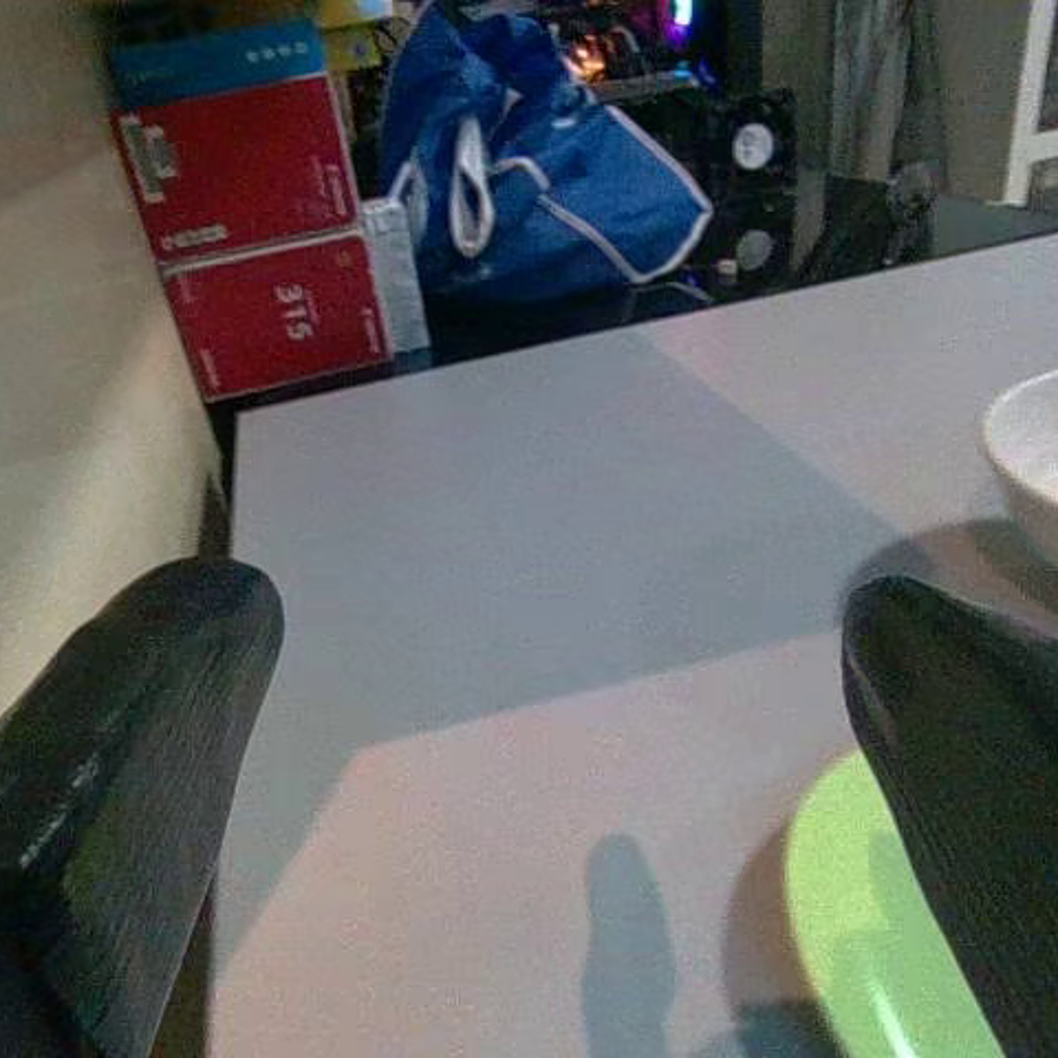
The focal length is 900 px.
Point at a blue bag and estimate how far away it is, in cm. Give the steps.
Position in the image: (536, 192)
Opposite edges: (383, 143), (689, 177)
Size in the image = sqrt((689 - 383)^2 + (177 - 143)^2) = 308 px
Physical size: about 27.1 cm
Depth = focal length * physical size / size in the image = 900 * 27.1 / 308 = 79.2 cm
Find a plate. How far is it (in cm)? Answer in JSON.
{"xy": [880, 964], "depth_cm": 21.4}
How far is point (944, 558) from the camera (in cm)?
36.5
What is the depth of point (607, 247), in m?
0.77
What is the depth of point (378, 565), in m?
0.43
